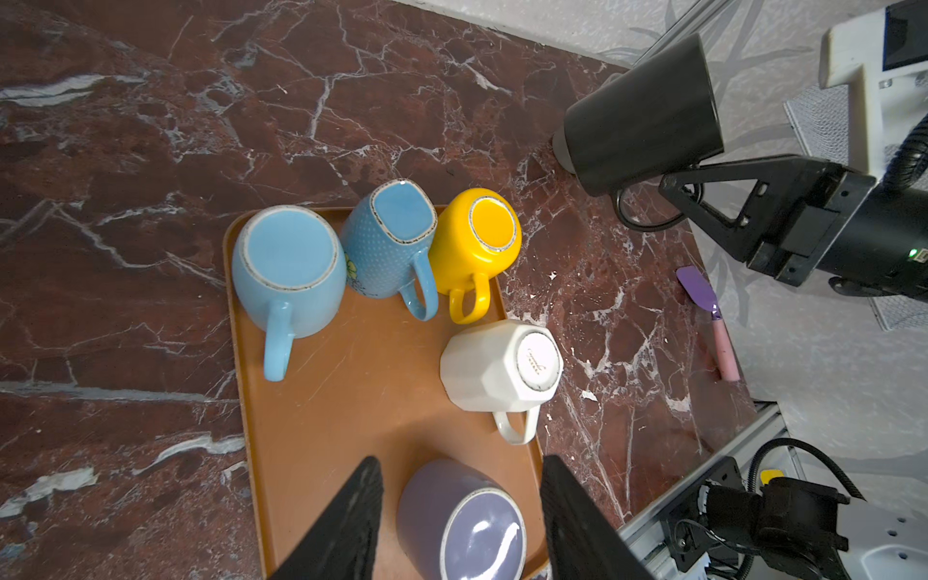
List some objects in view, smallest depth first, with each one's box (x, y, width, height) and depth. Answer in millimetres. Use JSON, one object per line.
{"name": "light blue mug", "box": [232, 205, 114, 176], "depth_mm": 210}
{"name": "purple mug", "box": [397, 459, 129, 121], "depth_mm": 235}
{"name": "blue textured mug", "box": [341, 180, 97, 140], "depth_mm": 247}
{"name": "white mug", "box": [440, 319, 123, 126], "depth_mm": 263}
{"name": "yellow mug", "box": [429, 188, 93, 136], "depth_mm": 290}
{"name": "brown tray", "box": [224, 212, 324, 367], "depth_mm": 313}
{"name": "purple spatula", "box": [676, 266, 64, 115], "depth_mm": 602}

